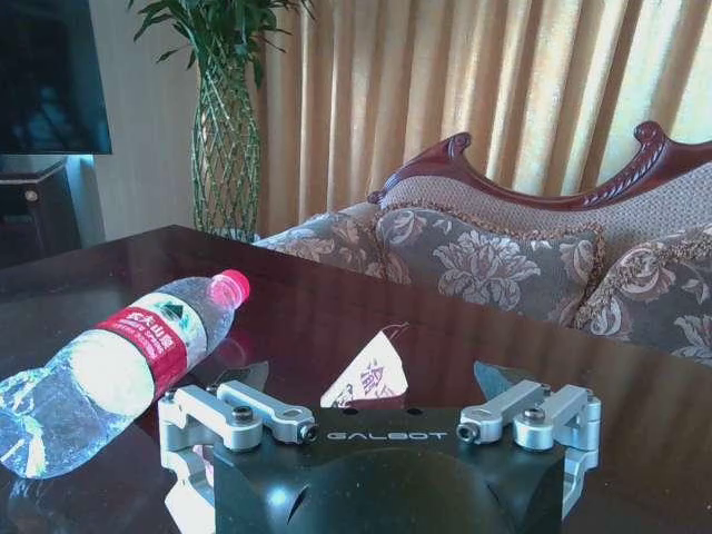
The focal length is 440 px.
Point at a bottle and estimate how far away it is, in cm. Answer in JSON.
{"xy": [62, 408], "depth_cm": 21.9}
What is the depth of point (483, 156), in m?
2.044
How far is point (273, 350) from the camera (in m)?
0.358
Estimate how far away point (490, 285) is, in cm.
132.3
